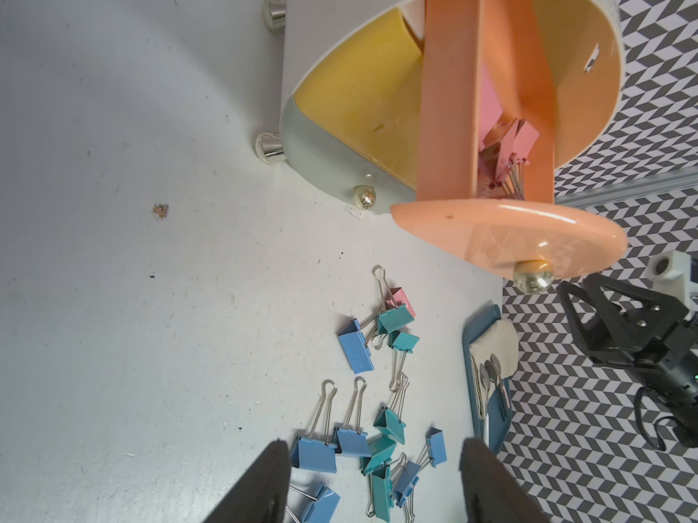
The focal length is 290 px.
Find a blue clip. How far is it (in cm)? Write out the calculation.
Position in the image: (352, 340)
Opposite edges: (347, 327), (365, 371)
Size in pixels = √((365 - 347)² + (371 - 327)²) = 48 px
Real size ≈ 5.5 cm
Distance = focal length · real size / size in pixels = 290 · 5.5 / 48 = 33.2 cm
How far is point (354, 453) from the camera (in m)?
0.32
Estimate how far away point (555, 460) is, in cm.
71.7
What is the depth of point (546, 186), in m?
0.28
